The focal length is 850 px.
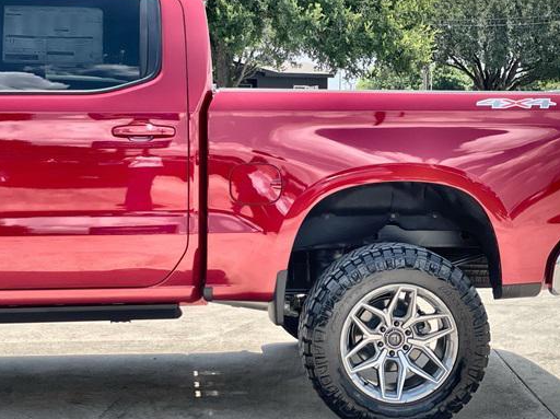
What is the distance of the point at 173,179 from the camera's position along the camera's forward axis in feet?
12.2

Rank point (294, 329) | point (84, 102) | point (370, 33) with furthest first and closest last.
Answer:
point (370, 33)
point (294, 329)
point (84, 102)

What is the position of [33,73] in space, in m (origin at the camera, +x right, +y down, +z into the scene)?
(-1.09, -0.60, 3.76)

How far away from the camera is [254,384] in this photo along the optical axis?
4726mm

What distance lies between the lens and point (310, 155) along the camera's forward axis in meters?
3.78

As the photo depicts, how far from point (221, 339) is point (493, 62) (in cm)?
4787

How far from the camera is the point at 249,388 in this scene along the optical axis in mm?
4644

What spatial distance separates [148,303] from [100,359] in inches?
58.5

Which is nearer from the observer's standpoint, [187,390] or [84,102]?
[84,102]

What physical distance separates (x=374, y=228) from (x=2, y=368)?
7.83 feet

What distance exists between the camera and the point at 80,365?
16.7 ft

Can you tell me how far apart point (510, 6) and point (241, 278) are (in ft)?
159

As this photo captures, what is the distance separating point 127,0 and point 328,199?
132 centimetres

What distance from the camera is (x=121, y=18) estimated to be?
390cm

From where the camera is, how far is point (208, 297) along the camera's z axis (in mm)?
3886

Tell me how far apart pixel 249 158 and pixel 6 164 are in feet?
3.42

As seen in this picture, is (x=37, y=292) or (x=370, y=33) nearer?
(x=37, y=292)

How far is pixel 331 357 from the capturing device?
3.83 metres

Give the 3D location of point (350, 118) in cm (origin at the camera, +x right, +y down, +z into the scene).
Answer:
(32, -41, 379)

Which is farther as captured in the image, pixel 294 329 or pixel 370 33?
pixel 370 33

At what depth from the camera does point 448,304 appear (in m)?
3.90

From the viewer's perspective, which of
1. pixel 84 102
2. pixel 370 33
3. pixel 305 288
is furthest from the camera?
pixel 370 33

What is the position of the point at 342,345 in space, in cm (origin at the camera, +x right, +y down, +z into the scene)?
(29, 61, 385)
